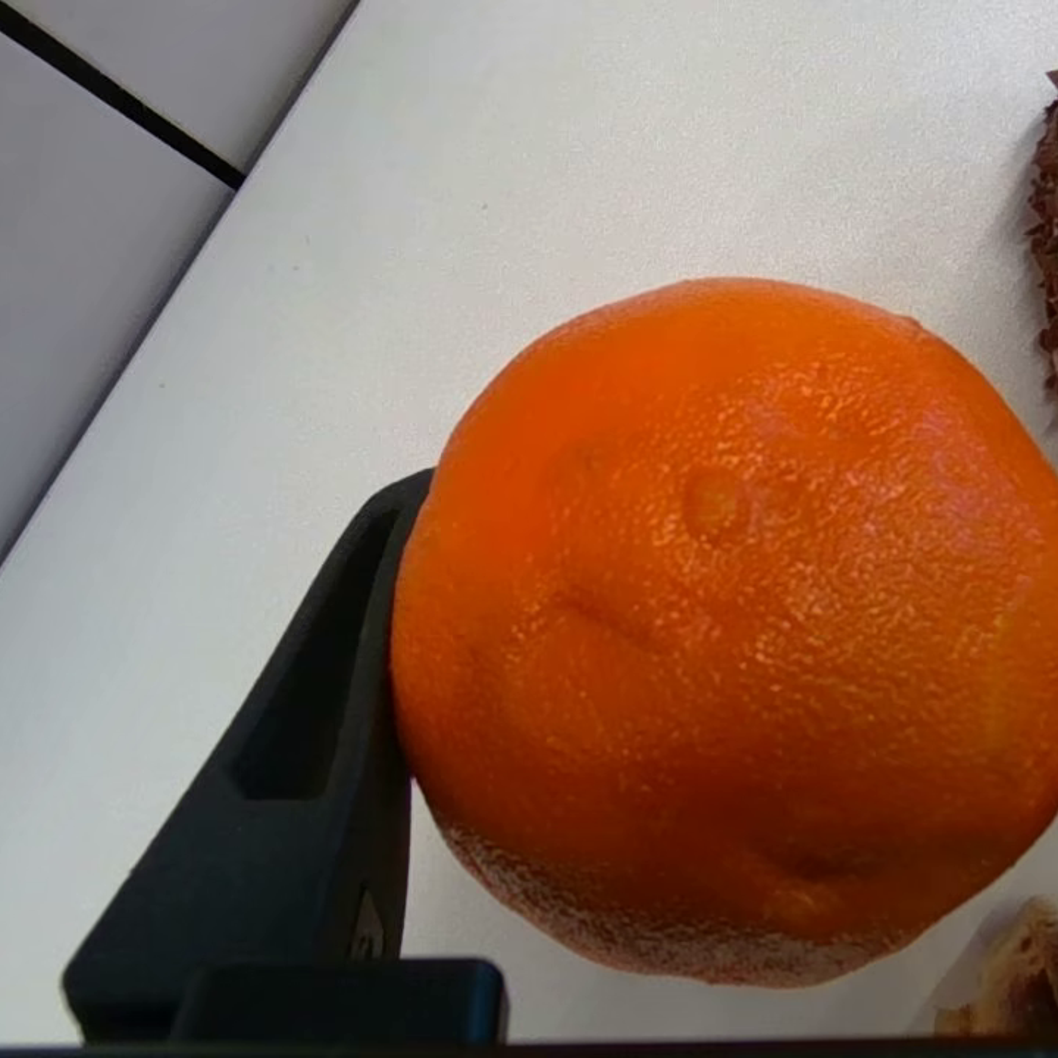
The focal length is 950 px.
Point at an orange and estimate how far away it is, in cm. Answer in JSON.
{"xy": [748, 634], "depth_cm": 7.1}
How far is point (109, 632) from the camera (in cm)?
17.3
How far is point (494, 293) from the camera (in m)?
0.165
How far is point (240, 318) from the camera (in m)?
0.171
